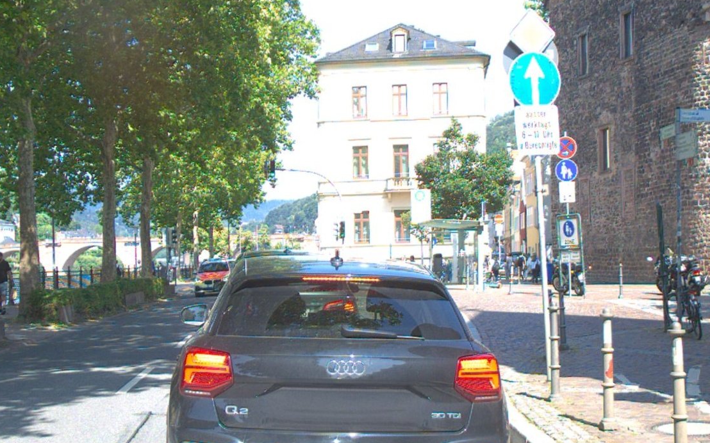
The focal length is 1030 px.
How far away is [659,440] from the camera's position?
751 centimetres

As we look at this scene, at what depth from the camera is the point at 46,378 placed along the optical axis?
13.5 metres

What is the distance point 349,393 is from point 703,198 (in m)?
38.5

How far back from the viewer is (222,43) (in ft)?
107

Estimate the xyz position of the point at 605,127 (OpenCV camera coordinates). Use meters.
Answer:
(11.77, -4.22, 49.40)

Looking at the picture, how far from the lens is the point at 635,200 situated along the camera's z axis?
152 feet

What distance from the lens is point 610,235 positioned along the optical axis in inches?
1924

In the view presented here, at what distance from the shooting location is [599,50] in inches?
1974

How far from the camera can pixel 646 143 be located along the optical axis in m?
45.4

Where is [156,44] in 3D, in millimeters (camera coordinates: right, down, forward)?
(-5812, -4950, 30296)

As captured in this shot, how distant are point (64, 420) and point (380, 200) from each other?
59818 mm

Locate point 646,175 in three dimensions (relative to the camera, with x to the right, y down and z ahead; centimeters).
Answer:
(1255, -189, 4534)

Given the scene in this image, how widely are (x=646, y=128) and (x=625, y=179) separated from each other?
289cm

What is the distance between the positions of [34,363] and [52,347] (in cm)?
357

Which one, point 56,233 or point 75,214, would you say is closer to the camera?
point 56,233

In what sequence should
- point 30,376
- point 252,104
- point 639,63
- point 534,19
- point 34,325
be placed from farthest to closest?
1. point 639,63
2. point 252,104
3. point 34,325
4. point 30,376
5. point 534,19

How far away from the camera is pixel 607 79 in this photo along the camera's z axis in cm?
4936

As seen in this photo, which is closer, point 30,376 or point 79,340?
point 30,376

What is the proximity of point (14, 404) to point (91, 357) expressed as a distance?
5.54 m

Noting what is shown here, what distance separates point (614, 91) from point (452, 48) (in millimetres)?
22557

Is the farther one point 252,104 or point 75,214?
point 75,214

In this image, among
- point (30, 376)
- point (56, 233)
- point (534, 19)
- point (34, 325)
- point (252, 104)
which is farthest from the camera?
point (56, 233)

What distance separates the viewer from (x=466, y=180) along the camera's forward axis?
43.4 meters
